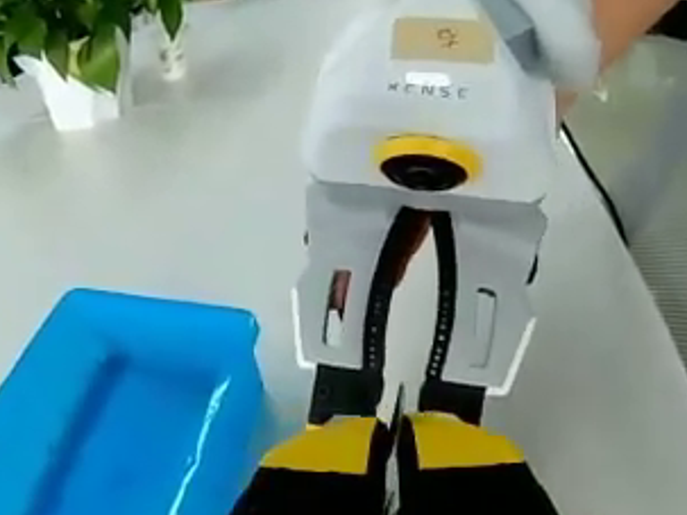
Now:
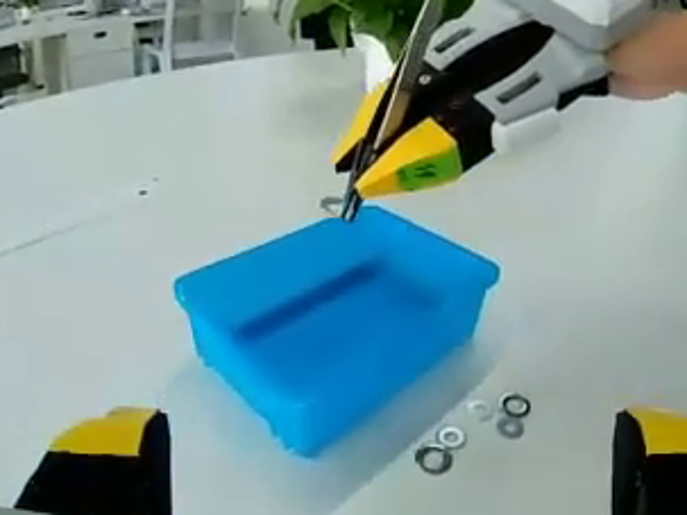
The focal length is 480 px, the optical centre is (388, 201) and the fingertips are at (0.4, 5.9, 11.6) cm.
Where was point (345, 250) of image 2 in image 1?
[77, 354]
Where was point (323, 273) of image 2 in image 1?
[69, 397]
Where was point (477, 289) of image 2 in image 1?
[244, 350]
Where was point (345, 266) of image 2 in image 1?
[86, 375]
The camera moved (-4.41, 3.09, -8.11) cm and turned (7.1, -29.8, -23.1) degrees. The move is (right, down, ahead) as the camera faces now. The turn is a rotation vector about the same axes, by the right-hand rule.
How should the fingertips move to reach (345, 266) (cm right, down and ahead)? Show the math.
Same point in image 1: (86, 375)
Lens distortion: noticeable, but triangulation still works here
With the camera's turn undone = (86, 375) rotated by (-7.1, 29.8, 23.1) degrees = (312, 336)
Shift in y = 336 - 266 = 70 px
Pixels from centre = 336 - 201 = 135 px
Depth = (focal length * move down - pixels from centre * move ahead) / shift = (480 * 3.09 - 135 * (-8.11)) / 70 = (1483.2 - (-1094.85)) / 70 = 2578.05 / 70 = 36.8 cm
Right of the camera = (x - centre x) * depth / focal length = (345 - 388) * 36.8 / 480 = -3.3 cm
Down from the camera = (y - centre y) * depth / focal length = (266 - 201) * 36.8 / 480 = 5.0 cm
Offset = (right, down, depth) - fingertips = (-3.3, 5.0, 36.8) - (0.4, 5.9, 11.6) = (-3.7, -0.9, 25.2) cm
Between the fingers? no
